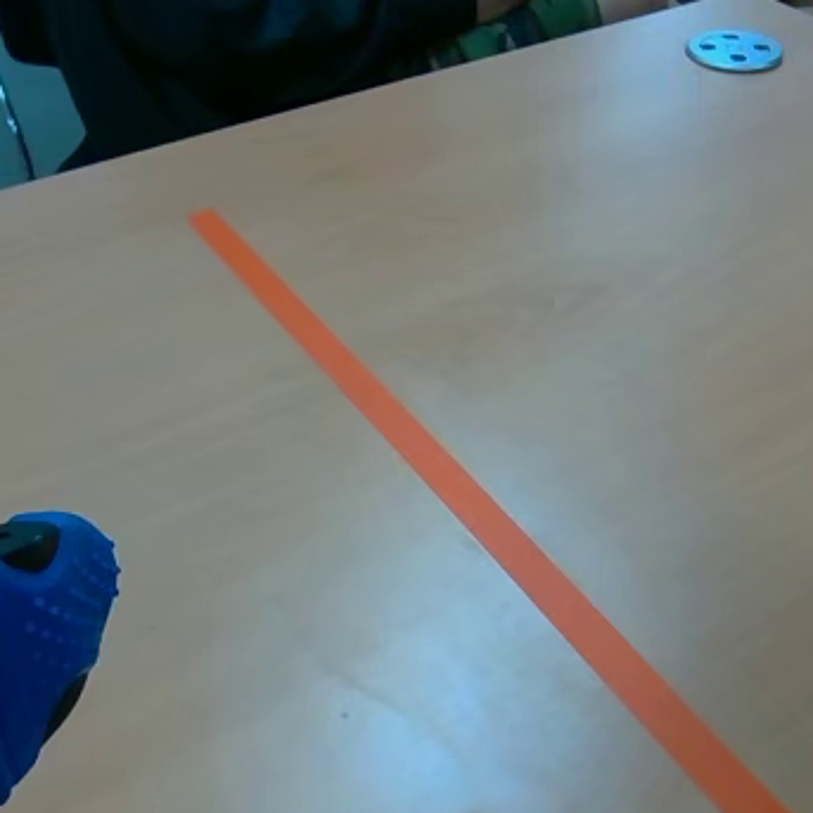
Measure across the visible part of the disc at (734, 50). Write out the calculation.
Real size ≈ 7.2 cm
Opposite edges: (686, 50), (783, 50)
Size in pixels = 783 - 686 = 97 px
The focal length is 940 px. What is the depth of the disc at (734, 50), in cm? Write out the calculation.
Distance = focal length * real size / size in pixels = 940 * 7.2 / 97 = 69.8 cm
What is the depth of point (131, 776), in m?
0.324
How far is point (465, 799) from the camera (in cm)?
31.9
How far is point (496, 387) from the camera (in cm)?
45.0
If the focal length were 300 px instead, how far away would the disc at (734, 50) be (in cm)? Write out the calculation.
Distance = focal length * real size / size in pixels = 300 * 7.2 / 97 = 22.3 cm
